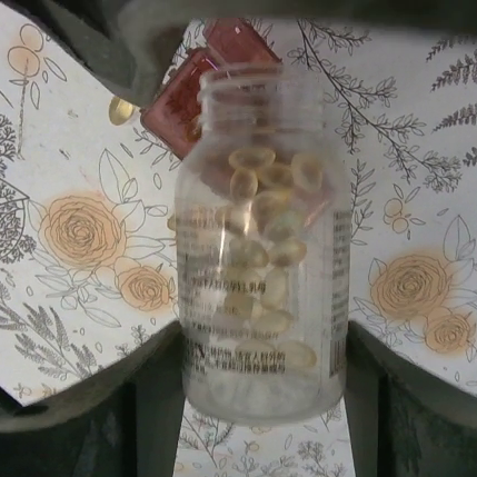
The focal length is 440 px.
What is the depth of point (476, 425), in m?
0.057
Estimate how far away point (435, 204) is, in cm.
21.4
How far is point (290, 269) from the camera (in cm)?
10.9
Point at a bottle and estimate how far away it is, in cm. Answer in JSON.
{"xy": [264, 200], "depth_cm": 10.6}
